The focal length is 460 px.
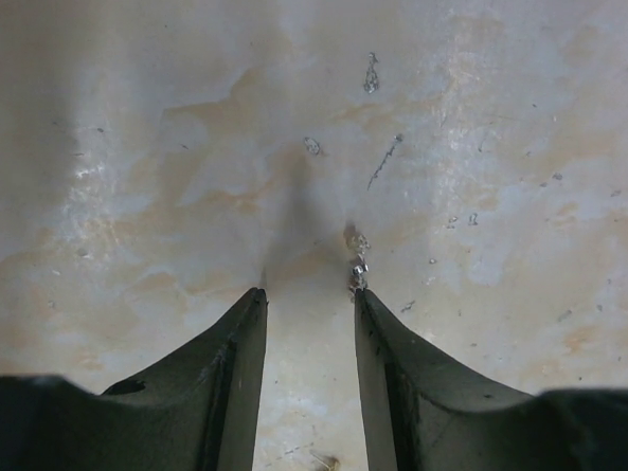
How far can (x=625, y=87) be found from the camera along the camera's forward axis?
0.432ft

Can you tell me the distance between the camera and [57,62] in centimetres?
11.8

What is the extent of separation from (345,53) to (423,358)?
0.266 ft

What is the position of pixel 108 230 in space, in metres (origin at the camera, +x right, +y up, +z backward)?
(-0.064, 0.002, -0.141)

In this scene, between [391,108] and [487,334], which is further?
[487,334]

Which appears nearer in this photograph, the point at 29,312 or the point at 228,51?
the point at 228,51

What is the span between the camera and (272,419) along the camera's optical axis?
0.611 ft

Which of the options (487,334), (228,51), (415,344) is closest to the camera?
(415,344)

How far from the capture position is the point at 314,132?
5.18 inches

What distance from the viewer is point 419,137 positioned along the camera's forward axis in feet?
0.441

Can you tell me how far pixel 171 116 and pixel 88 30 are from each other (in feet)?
0.094

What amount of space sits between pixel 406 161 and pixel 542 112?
42 mm

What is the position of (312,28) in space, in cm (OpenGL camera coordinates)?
(0.0, 5.4, -11.9)

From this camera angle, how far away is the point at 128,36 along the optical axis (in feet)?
0.382

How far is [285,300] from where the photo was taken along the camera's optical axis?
159 mm

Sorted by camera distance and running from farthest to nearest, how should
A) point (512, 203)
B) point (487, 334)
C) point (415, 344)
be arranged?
point (487, 334) → point (512, 203) → point (415, 344)

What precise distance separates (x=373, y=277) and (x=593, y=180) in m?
0.076

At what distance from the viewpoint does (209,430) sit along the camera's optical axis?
2.65 inches

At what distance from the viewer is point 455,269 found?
157mm

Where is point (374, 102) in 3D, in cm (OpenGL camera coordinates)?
(1.7, 3.7, -12.9)

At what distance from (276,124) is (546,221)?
94 mm

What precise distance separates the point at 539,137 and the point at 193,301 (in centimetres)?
12.2

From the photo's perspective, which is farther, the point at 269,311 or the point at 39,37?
the point at 269,311
